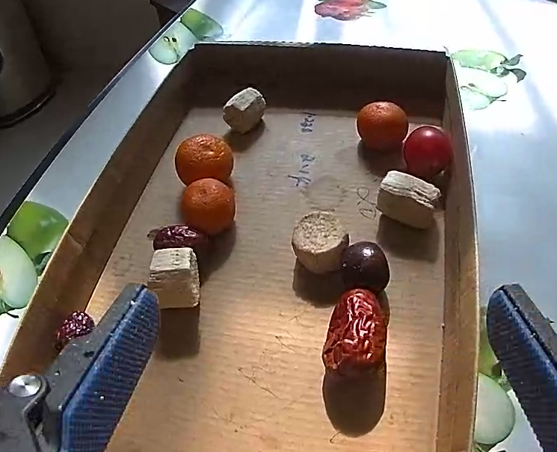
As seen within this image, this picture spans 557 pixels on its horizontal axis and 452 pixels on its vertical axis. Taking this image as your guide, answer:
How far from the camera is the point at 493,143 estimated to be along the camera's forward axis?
11.32 inches

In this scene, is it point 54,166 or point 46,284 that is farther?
point 54,166

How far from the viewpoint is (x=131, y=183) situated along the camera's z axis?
11.44 inches

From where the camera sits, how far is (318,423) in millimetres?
194

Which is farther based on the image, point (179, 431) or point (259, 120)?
point (259, 120)

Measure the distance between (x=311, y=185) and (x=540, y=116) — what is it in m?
0.184

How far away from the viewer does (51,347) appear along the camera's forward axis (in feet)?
0.722

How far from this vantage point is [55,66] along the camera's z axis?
191.7 centimetres

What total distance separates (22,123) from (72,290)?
6.047 ft

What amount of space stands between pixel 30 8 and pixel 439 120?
2.042m

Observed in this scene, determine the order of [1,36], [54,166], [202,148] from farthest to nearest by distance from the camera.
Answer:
[1,36] > [54,166] > [202,148]

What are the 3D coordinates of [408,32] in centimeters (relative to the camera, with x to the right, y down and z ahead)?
(12.0, -17.9, 38.8)

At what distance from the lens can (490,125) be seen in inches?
11.73

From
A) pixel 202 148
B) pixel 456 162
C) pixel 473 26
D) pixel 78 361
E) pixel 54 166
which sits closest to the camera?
pixel 78 361

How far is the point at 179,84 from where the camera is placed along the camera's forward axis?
0.337 m

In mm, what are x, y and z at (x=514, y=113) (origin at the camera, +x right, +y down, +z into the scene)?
(176, -81, 303)

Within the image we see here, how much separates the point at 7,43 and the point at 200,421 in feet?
6.183

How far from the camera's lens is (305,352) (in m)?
0.217

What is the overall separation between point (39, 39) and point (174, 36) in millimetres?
1879

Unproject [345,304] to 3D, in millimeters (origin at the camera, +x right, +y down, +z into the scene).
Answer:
(30, 36, 206)

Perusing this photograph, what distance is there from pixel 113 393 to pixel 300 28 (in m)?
0.400

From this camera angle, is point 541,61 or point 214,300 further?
point 541,61

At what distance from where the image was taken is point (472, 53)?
1.171ft
